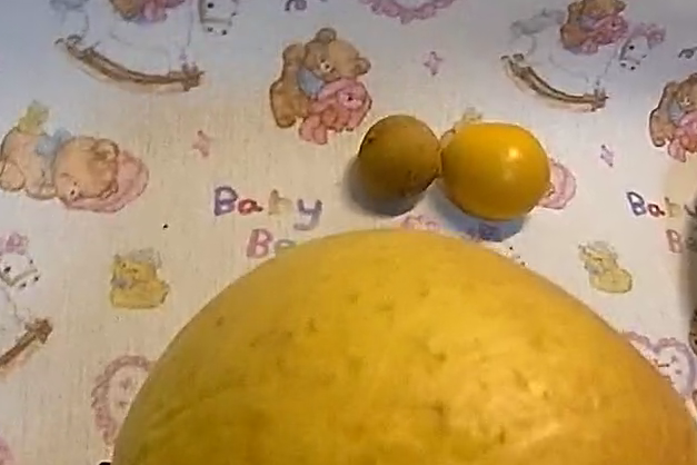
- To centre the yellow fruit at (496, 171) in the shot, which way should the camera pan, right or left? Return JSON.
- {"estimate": "right"}
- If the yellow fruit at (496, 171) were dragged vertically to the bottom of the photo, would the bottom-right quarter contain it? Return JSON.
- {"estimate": "yes"}
